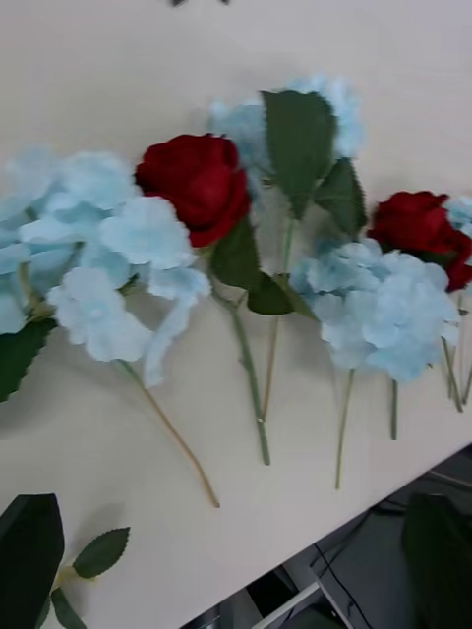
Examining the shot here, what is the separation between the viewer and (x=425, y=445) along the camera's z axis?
55.4cm

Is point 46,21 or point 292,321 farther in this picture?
point 292,321

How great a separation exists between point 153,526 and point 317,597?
51.6cm

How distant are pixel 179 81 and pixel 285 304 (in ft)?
0.662

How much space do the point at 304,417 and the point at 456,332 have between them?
0.172 meters

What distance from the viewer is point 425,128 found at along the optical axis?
0.503m

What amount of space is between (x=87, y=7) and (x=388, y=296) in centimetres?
32.1

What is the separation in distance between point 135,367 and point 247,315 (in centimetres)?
11.5

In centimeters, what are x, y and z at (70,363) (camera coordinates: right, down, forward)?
(-11.9, 3.5, 28.0)

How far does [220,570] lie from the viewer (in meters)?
0.367

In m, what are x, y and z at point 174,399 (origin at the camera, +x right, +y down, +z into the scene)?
(-0.050, 0.072, 0.328)

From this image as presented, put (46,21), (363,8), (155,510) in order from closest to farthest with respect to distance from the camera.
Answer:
(46,21) < (155,510) < (363,8)

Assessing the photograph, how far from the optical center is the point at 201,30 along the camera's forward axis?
1.047 ft

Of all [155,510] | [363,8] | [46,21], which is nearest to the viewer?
[46,21]

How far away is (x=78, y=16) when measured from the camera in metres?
0.268

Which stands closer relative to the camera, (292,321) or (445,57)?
(292,321)

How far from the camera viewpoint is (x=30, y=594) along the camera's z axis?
86 millimetres

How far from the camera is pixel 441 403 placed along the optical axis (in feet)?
1.871

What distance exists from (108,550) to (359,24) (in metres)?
0.570

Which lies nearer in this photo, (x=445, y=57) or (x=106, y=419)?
(x=106, y=419)

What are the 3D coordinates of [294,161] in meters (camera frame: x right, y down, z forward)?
(0.045, -0.113, 0.284)

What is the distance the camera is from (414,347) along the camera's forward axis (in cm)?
33.8

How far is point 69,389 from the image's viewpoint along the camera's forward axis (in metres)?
0.281
